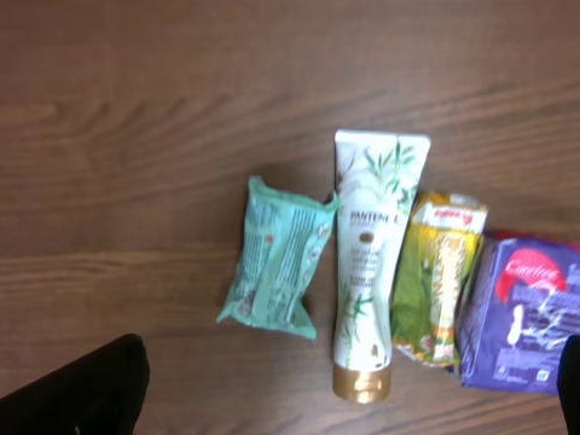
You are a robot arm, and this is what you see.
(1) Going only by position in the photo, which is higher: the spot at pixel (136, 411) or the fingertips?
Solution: the fingertips
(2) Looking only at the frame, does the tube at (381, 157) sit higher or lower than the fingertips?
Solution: higher
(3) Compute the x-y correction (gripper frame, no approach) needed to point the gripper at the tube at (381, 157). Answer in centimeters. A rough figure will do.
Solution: 3 cm right, 2 cm down
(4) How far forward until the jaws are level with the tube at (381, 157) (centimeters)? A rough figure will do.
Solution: 23 cm
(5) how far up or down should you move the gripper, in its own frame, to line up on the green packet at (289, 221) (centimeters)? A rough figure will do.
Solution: 6 cm down
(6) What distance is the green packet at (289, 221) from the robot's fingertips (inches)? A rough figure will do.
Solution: 8 in
